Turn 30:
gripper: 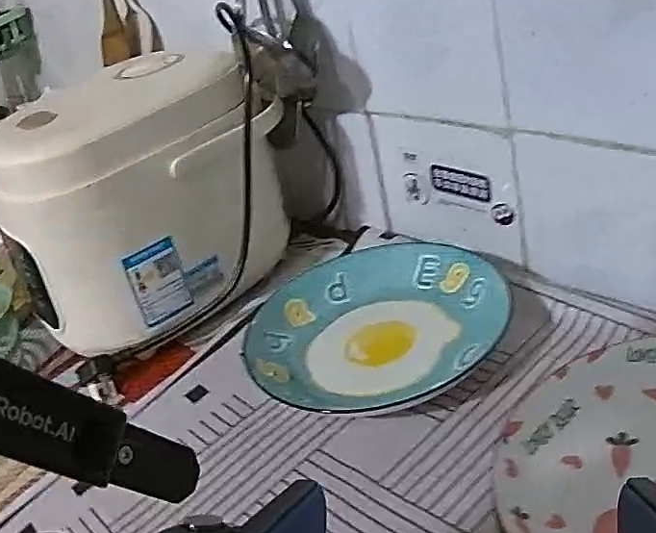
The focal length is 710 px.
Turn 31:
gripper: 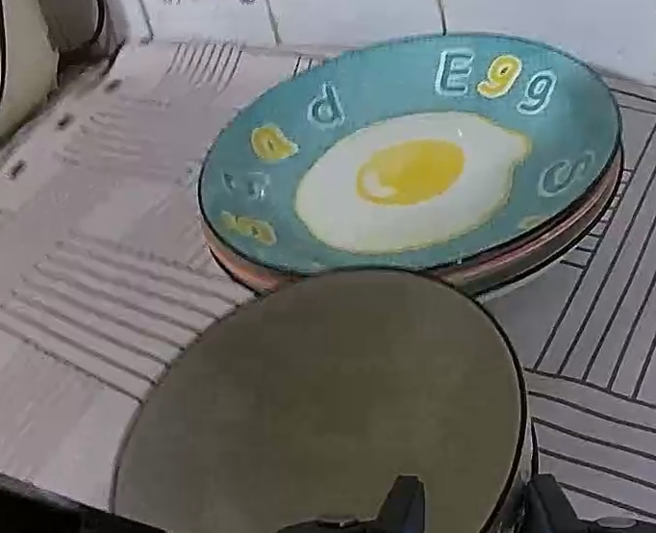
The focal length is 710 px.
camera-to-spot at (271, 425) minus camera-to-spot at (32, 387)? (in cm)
-15.0
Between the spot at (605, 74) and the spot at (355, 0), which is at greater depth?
spot at (355, 0)
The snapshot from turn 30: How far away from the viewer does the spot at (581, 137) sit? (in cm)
47.5
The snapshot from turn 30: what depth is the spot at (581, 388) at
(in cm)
41.5
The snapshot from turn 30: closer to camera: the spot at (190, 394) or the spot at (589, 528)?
spot at (589, 528)
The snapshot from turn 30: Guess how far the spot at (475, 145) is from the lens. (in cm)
55.1
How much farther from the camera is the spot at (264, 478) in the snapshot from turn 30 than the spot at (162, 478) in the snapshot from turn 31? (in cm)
25.5
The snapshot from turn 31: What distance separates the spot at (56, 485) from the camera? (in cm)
29.1
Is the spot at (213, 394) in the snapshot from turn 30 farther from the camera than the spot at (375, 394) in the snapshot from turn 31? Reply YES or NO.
YES
